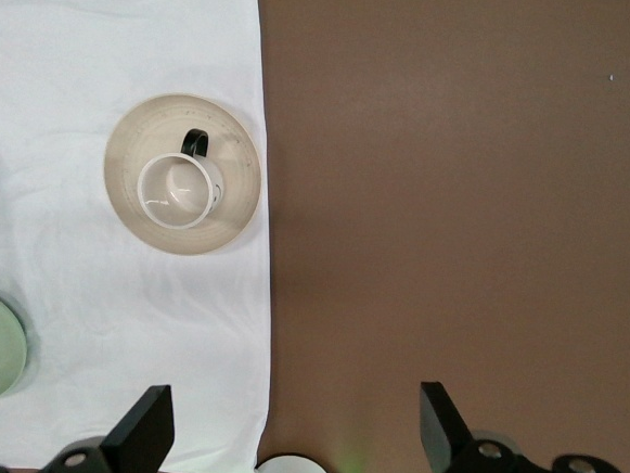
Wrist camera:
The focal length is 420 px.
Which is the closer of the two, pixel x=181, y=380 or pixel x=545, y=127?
Pixel x=545, y=127.

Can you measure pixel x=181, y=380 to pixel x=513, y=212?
22.8 inches.

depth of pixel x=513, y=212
23.9 inches.

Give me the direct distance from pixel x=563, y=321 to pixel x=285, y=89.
21.5 inches.

